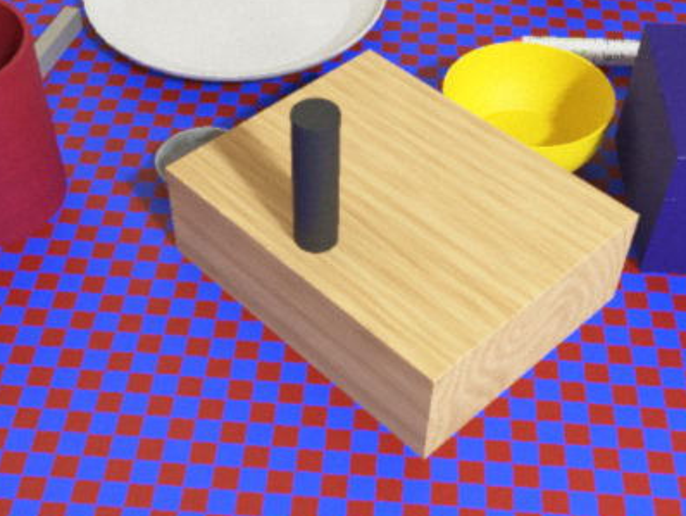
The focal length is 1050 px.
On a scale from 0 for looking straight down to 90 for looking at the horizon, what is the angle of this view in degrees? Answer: 43
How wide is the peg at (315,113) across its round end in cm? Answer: 2.0
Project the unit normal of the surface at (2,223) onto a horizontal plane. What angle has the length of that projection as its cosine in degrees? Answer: 0
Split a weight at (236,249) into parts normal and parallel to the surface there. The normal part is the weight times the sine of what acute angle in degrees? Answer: 0
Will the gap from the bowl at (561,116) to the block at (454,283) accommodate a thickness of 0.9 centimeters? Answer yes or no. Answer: no
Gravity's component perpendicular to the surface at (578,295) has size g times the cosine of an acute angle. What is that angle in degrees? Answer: 90
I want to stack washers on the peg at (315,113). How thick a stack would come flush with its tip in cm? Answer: 6.9
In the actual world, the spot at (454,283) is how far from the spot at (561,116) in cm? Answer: 19.5
